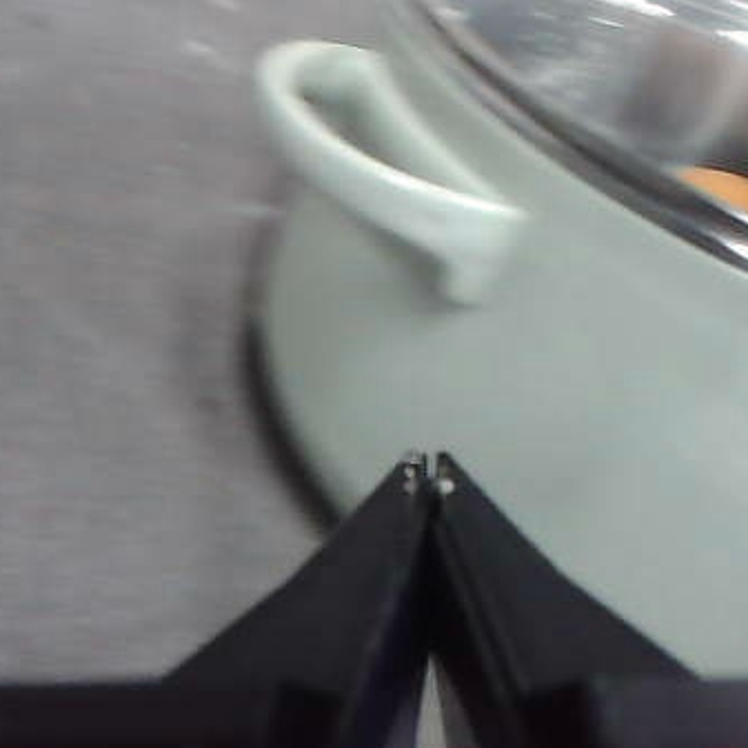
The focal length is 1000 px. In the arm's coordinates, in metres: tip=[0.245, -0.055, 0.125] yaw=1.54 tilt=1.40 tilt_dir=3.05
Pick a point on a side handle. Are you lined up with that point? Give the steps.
Side handle: at (378, 172)
Spot straight below the gripper: below the picture
Gap right in the picture ≈ -0.011 m
Gap up in the picture ≈ 0.093 m
Picture right, in the arm's axes = (cos(yaw), sin(yaw)) = (cos(1.54), sin(1.54)) = (0.031, 1.000)
Picture up, in the arm's axes = (-sin(yaw), cos(yaw)) = (-1.000, 0.031)
Move = gap right × picture right + gap up × picture up = -0.011 × (0.031, 1.000) + 0.093 × (-1.000, 0.031) = (-0.093, -0.008) m
New position = tip + move = (0.245, -0.055) + (-0.093, -0.008) = (0.152, -0.063) m
Distance to move = √((-0.093)² + (-0.008)²) = 0.093 m
Lined up (within 0.02 m)? 0.093 ≥ 0.02, so no
